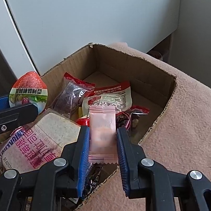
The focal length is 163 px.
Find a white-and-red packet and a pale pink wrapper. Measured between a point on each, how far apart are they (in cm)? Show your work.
White-and-red packet: pixel (113, 100), depth ≈ 21.9 cm
Pale pink wrapper: pixel (102, 134), depth ≈ 11.9 cm
Difference across the image ≈ 2.5 cm
Depth difference = 21.9 - 11.9 = 10.0 cm
Total distance = sqrt(difference across the image^2 + depth difference^2) = sqrt(2.5^2 + 10.0^2) = 10.3 cm
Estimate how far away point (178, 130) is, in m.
0.21
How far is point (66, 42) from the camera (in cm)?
30.2
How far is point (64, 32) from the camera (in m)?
0.29
